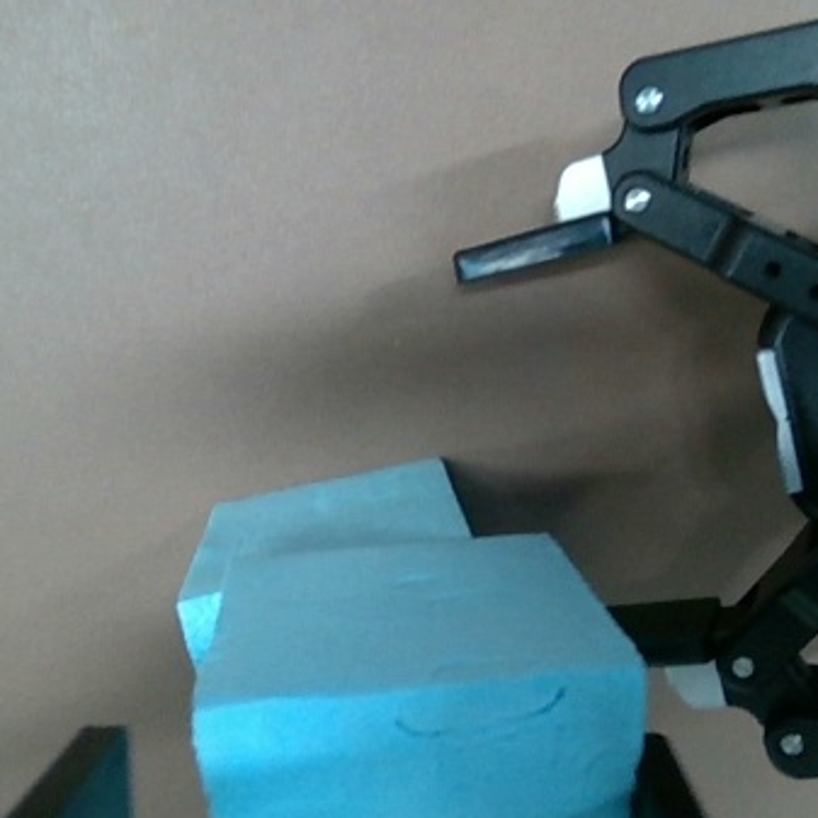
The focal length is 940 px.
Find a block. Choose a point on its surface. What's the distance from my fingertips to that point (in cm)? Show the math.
Where the fingertips would meet: pixel (375, 761), depth ≈ 16.4 cm
Block: pixel (418, 709), depth ≈ 12.6 cm
Forward = object depth − fingertip depth = 12.6 − 16.4 = -3.8 cm
Right of the fingertips ≈ 0.8 cm
Down from the fingertips ≈ -2.2 cm
Distance = √(forward² + right² + down²) = √((-3.8)² + 0.8² + (-2.2)²) = 4.5 cm
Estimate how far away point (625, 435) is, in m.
0.249
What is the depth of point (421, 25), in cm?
22.3
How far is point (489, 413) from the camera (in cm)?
24.3
